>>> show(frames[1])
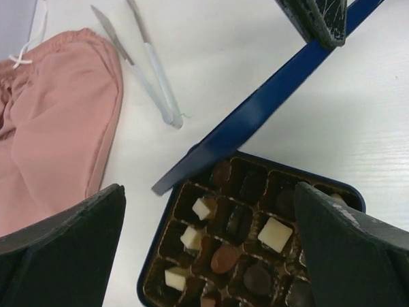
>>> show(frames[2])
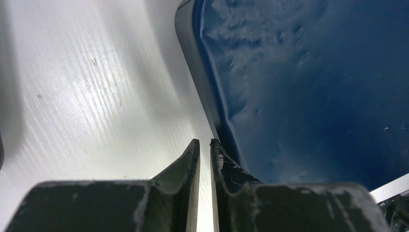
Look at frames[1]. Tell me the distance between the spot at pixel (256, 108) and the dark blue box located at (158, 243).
About 237 millimetres.
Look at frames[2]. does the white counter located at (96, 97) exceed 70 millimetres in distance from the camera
Yes
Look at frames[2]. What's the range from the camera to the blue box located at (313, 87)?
About 125 millimetres from the camera.
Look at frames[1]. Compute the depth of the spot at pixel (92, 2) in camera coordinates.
The spot at pixel (92, 2) sits about 570 millimetres away.
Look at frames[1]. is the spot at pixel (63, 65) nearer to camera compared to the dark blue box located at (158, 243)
No
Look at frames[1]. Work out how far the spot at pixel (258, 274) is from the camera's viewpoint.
291 millimetres, roughly.
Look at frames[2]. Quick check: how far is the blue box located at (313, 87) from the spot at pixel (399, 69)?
Estimated: 63 millimetres.
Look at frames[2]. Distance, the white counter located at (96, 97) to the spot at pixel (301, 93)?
About 139 millimetres.
